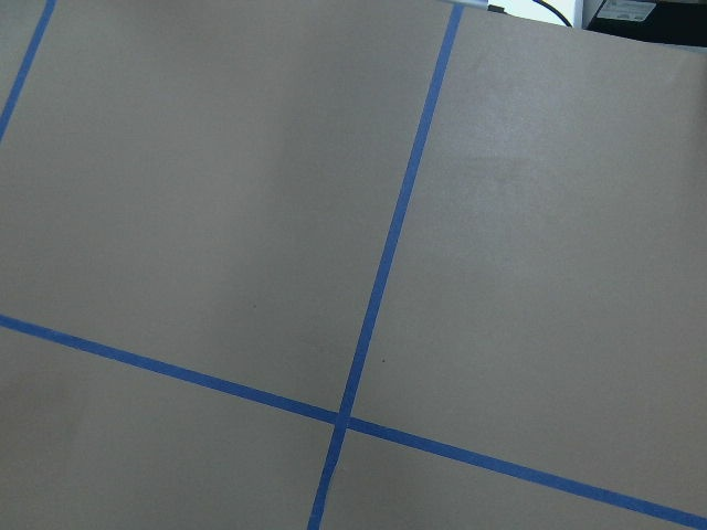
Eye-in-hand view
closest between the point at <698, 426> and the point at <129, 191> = point at <698, 426>
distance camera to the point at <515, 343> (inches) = 17
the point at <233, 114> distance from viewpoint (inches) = 19
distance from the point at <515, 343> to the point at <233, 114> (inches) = 13
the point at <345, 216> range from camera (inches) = 18
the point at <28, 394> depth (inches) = 18
